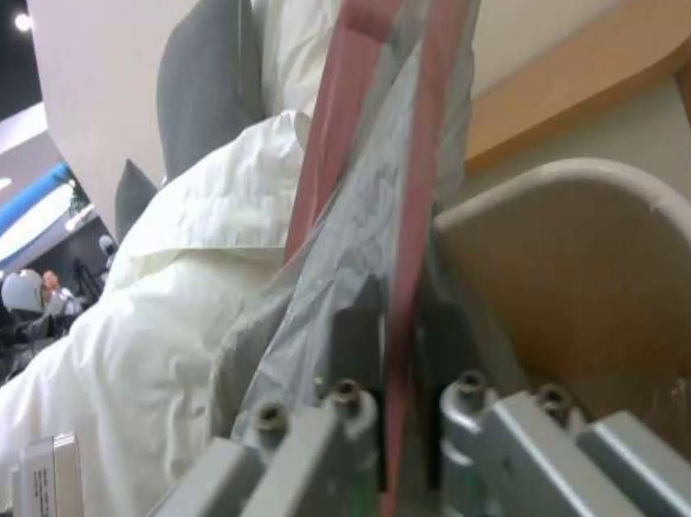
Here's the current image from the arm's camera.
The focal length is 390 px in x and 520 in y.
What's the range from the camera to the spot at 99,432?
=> Maybe 16.4 in.
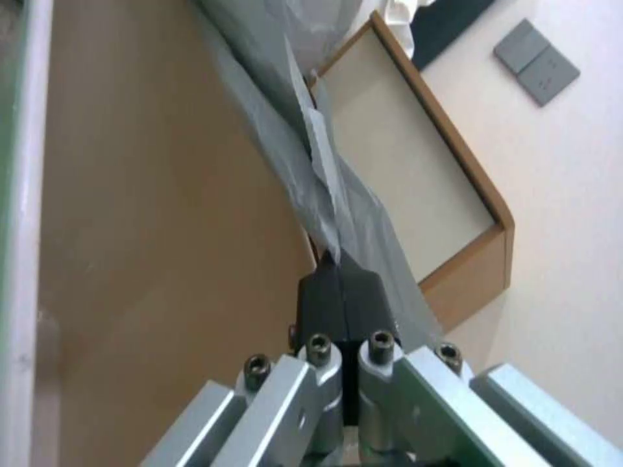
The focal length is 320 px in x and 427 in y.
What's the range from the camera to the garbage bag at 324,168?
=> Maybe 5.1 in.
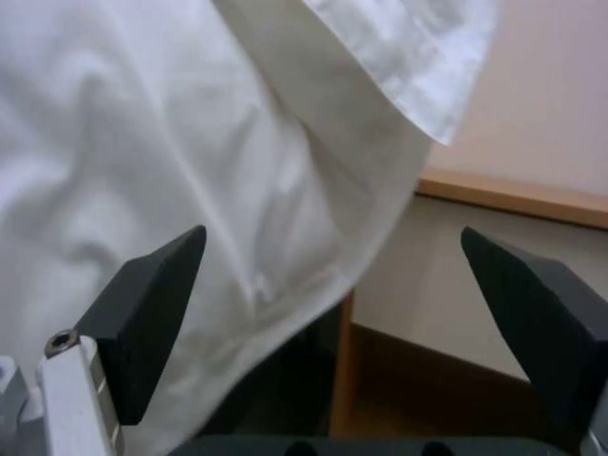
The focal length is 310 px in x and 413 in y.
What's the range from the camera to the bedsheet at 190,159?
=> Maybe 5.8 in.
